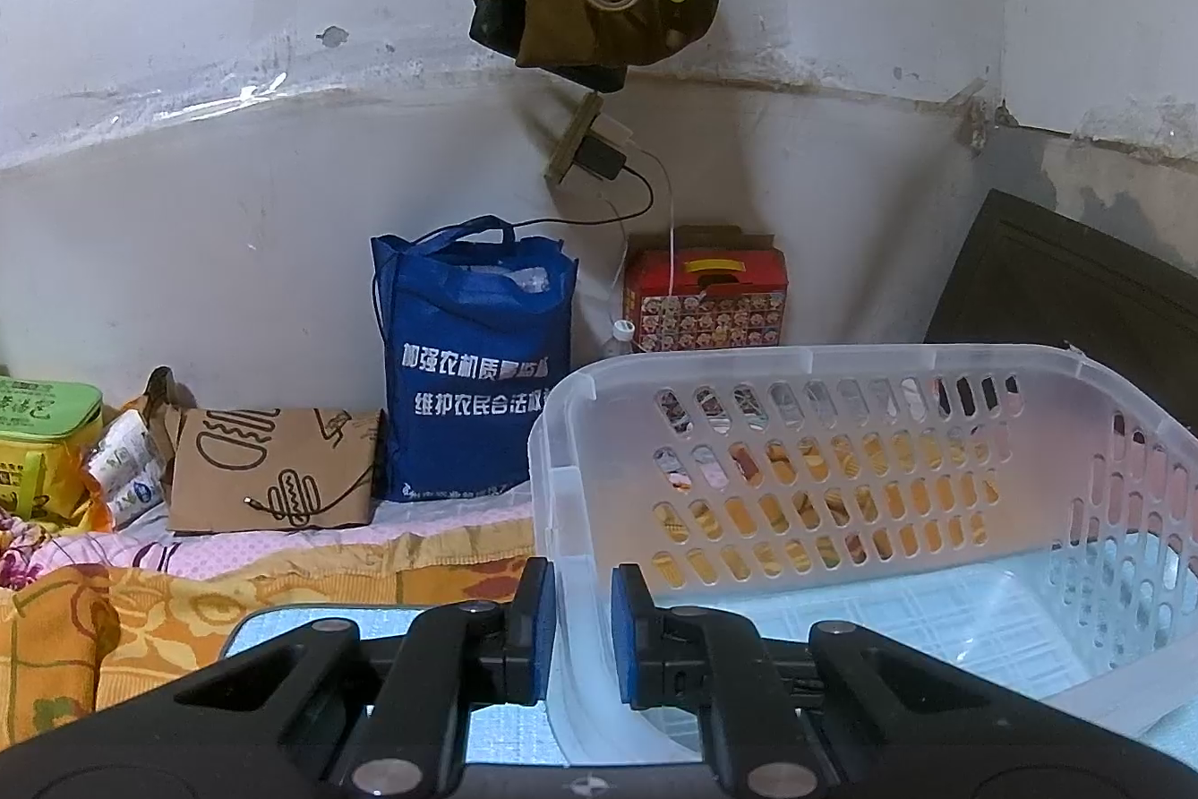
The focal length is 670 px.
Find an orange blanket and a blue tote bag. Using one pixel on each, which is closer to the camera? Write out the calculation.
Orange blanket: at (47, 643), depth ≈ 47.9 cm
Blue tote bag: at (475, 320), depth ≈ 78.8 cm
Compare the depths: 47.9 < 78.8
Closer: orange blanket
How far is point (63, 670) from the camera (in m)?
0.465
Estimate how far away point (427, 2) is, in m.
0.701
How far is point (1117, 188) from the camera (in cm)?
79.4
